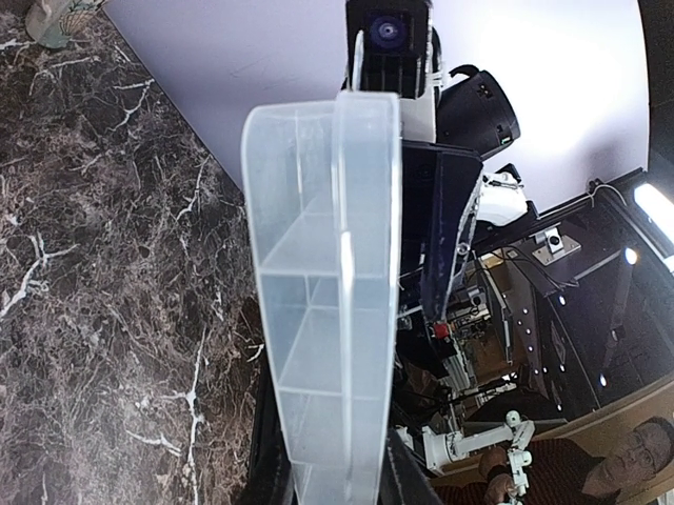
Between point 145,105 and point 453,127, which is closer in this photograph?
point 453,127

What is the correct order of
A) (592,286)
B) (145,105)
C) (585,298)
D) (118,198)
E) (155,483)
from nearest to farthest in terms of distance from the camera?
1. (155,483)
2. (118,198)
3. (145,105)
4. (592,286)
5. (585,298)

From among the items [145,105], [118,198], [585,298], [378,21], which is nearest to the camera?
[378,21]

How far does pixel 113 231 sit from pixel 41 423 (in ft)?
0.730

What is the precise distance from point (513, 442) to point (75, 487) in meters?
1.118

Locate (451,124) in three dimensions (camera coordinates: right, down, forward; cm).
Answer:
(8.3, -8.7, 22.5)

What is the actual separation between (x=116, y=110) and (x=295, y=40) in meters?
0.324

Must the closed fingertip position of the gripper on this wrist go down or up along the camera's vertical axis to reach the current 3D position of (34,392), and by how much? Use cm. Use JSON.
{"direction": "down", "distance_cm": 5.7}

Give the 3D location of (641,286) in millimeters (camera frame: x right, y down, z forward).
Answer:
(3355, 352, 2835)

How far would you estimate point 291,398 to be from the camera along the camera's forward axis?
67 mm

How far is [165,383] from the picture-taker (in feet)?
1.131

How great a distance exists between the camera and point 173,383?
13.91 inches

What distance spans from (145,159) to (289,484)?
1.591 ft

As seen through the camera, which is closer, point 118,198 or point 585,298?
point 118,198

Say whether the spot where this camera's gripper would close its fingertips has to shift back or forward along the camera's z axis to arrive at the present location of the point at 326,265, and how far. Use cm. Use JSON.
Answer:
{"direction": "back", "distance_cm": 3.8}

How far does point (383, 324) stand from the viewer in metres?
0.057

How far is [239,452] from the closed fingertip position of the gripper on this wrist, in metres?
0.373

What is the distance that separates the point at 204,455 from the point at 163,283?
207mm

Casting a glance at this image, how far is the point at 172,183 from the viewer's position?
1.599ft

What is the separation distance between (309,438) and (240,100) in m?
0.660

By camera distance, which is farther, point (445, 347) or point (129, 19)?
point (445, 347)

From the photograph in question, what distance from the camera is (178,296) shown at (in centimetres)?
41.9

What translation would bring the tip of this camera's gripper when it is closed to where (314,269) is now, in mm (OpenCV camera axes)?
(-5, -52, -37)

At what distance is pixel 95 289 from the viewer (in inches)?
12.14

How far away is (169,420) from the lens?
0.325 meters

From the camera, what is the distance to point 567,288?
0.655 m

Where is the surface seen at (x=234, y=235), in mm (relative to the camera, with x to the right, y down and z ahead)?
(-157, -31, 594)
